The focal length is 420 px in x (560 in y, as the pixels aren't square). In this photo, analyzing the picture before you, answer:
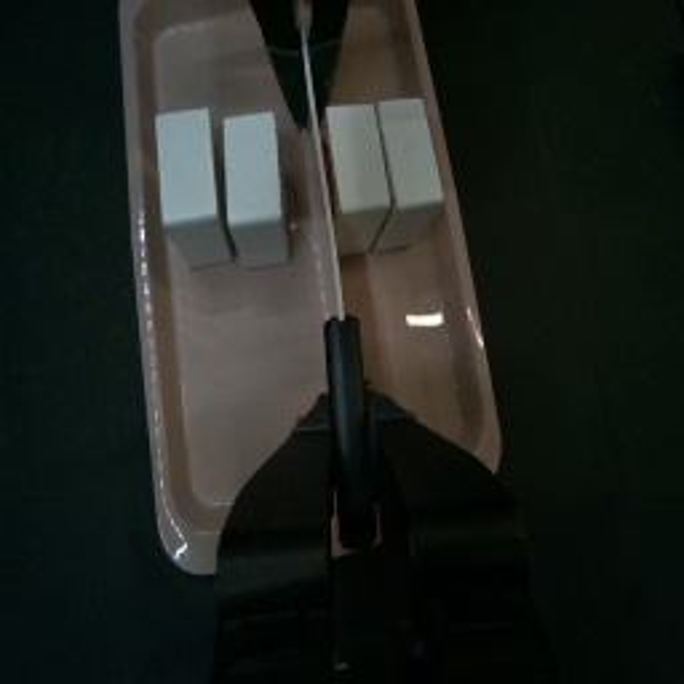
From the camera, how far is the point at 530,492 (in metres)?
0.179

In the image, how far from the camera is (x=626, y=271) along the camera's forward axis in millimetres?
198

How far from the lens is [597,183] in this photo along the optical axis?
203 millimetres

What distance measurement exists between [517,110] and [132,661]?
0.249 meters

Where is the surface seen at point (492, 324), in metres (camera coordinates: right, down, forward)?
(0.067, -0.007, 0.188)

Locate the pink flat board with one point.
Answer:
[188,402]

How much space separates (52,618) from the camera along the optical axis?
6.30 inches

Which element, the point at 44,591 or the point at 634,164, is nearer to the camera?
the point at 44,591

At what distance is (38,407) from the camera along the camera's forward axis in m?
0.171

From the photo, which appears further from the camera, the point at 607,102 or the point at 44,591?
the point at 607,102

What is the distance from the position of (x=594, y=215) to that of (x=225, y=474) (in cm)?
19.2

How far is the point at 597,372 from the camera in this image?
0.189 meters

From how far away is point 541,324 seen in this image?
190 millimetres

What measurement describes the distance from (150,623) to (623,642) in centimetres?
19.2

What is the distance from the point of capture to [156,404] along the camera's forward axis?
0.165m

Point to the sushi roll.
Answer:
[252, 177]

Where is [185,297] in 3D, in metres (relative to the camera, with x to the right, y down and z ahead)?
(-0.068, -0.015, 0.180)

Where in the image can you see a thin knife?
[327,188]

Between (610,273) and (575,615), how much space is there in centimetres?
11.7
